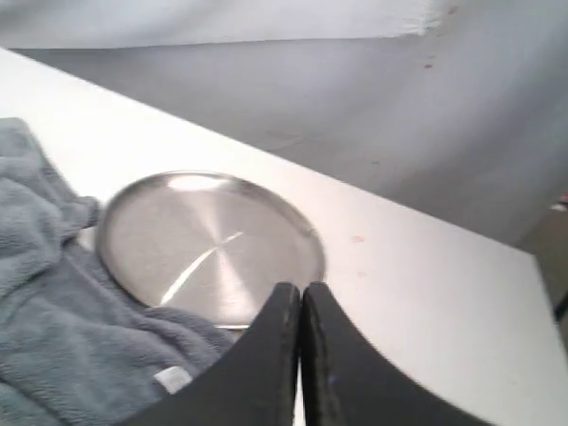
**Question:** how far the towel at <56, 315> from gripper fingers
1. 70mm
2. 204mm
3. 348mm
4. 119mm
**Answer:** 3

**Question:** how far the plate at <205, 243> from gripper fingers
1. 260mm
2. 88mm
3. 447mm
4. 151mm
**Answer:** 3

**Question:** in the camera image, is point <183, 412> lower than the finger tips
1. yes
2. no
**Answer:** 1

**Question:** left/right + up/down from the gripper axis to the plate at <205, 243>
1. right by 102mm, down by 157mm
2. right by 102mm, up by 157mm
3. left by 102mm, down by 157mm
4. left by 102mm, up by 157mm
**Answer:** 3

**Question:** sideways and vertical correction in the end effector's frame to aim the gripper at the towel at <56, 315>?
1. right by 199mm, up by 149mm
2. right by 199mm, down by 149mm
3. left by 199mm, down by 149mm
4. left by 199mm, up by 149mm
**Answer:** 3

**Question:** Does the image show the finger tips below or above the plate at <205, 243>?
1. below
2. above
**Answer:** 1

